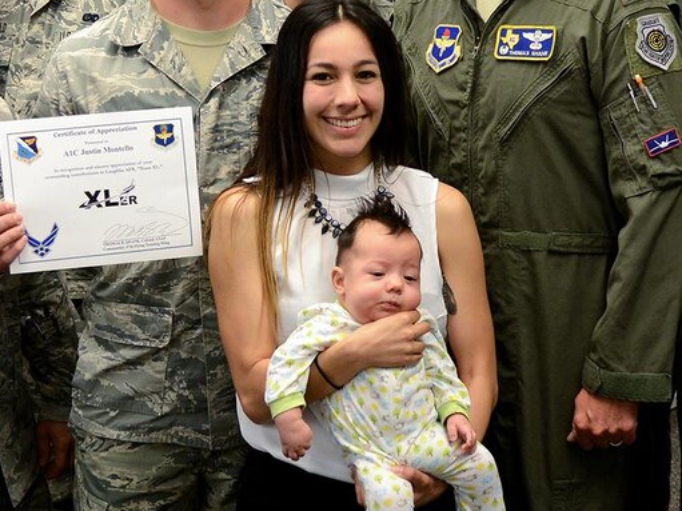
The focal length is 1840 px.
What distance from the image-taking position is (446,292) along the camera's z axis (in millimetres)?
2721

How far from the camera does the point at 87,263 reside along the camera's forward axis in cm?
279

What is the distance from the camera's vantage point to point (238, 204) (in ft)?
8.87

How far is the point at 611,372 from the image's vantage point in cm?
288

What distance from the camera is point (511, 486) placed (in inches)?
118

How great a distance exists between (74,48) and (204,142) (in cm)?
28

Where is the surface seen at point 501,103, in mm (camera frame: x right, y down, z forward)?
(252, -241, 2937)

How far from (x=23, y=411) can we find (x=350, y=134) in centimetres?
81

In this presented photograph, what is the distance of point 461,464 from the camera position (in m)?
2.61

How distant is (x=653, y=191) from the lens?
2.90m

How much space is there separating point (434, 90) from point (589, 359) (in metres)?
0.50

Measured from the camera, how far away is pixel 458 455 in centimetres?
260

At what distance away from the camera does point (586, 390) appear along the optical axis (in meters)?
2.91

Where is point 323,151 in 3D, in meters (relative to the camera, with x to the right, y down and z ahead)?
(-0.03, -0.15, 2.69)

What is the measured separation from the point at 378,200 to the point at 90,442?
64 cm

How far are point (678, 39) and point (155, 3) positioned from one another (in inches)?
33.2

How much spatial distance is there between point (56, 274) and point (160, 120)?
0.41m

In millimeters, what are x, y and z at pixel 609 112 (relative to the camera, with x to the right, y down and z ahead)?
(419, -225, 2925)
